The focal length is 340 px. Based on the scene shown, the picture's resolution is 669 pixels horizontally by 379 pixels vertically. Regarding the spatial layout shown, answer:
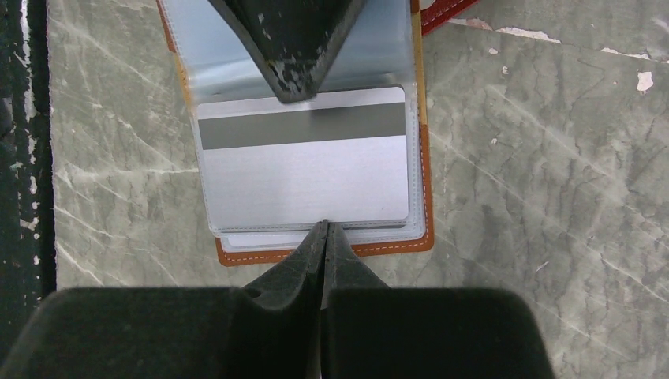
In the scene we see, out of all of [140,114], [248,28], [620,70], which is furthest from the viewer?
[140,114]

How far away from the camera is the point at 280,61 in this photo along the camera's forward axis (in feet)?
0.327

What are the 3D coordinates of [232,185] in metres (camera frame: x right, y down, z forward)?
(-0.047, -0.001, 0.149)

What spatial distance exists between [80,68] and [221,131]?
78 millimetres

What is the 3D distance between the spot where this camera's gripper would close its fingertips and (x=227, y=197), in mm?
46

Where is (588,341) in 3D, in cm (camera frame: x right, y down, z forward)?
(12.1, 7.5, 16.5)

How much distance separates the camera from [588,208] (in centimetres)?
14.9

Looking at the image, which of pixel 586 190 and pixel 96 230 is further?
pixel 96 230

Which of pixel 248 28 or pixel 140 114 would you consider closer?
pixel 248 28

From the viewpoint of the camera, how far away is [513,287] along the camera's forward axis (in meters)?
0.162

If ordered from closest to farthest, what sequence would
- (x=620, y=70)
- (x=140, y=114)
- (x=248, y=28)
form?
(x=248, y=28) < (x=620, y=70) < (x=140, y=114)

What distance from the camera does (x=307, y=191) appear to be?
0.477ft

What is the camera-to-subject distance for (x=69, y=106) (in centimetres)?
16.1

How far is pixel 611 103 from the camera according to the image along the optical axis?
138mm

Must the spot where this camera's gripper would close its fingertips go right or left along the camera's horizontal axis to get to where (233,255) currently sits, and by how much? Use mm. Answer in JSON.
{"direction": "left", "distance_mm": 46}

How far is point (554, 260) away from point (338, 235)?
10.6cm

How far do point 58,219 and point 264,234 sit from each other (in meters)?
0.115

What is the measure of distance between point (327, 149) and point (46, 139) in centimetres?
14.3

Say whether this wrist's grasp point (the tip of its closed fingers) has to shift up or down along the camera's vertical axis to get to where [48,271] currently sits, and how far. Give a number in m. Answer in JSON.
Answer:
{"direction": "down", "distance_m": 0.027}

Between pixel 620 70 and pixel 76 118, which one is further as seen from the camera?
pixel 76 118

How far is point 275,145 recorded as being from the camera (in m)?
0.141

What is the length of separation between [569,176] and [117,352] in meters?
0.168

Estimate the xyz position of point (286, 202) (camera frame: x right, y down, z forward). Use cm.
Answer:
(-2.3, 0.6, 14.8)

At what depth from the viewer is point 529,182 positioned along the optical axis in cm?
14.9

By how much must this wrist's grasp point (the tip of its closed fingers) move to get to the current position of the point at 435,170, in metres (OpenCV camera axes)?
(0.048, -0.026, 0.003)

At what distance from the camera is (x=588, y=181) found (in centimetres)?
14.6

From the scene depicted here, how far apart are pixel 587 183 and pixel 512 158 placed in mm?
34
